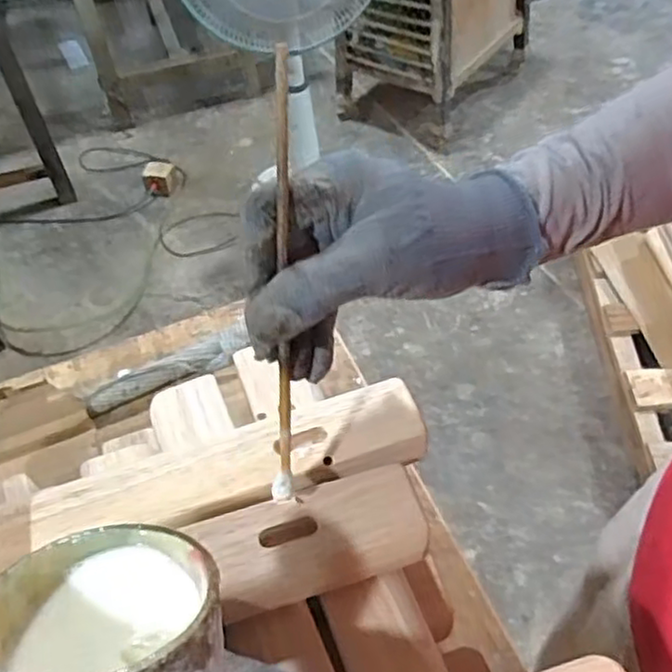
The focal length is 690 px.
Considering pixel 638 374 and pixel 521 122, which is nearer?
pixel 638 374

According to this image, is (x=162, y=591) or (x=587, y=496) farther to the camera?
(x=587, y=496)

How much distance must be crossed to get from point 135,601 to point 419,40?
1.95m

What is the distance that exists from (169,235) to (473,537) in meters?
1.15

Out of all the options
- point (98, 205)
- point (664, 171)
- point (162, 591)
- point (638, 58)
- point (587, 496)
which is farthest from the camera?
point (638, 58)

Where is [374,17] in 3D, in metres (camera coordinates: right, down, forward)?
(0.110, -0.908, 1.957)

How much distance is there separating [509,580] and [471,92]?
1717 millimetres

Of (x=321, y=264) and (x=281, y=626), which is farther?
(x=281, y=626)

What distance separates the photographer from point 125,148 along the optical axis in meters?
2.27

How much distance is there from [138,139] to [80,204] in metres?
0.36

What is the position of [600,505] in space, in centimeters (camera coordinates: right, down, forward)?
(50.5, 32.3, 130.8)

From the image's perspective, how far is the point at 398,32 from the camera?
1945mm

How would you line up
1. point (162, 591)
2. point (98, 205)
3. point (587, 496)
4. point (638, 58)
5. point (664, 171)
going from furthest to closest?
point (638, 58)
point (98, 205)
point (587, 496)
point (664, 171)
point (162, 591)

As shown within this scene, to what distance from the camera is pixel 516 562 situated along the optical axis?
1.26 m

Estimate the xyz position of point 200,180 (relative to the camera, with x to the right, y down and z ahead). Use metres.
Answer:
(-0.411, -0.473, 2.090)

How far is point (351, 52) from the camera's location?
208.6cm

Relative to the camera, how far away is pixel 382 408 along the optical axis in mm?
363

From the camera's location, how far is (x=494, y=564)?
125.9cm

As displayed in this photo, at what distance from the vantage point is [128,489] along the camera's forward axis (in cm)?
34.2

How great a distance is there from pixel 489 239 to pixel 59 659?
0.23 m

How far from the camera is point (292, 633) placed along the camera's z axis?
1.052 ft

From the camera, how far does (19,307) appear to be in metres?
1.78

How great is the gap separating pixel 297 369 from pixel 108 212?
1.92m
